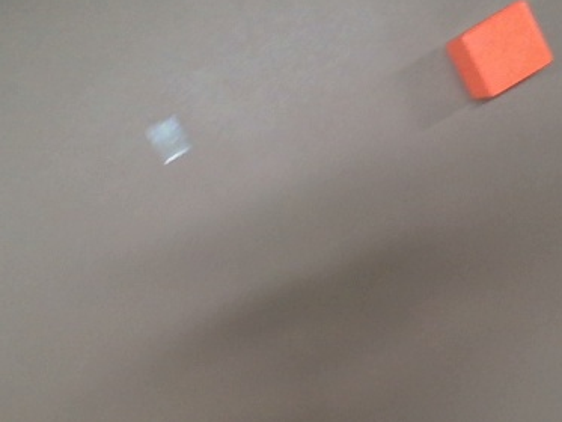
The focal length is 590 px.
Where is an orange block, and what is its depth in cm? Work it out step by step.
Location: (503, 50)
Opposite edges: (482, 21), (519, 82)
Apparent size = sqrt((519 - 482)^2 + (82 - 21)^2) = 71 px
Real size: about 5.0 cm
Depth = focal length * real size / apparent size = 590 * 5.0 / 71 = 41.5 cm
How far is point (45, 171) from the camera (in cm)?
46.7
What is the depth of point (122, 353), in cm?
50.0
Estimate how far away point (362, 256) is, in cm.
48.8
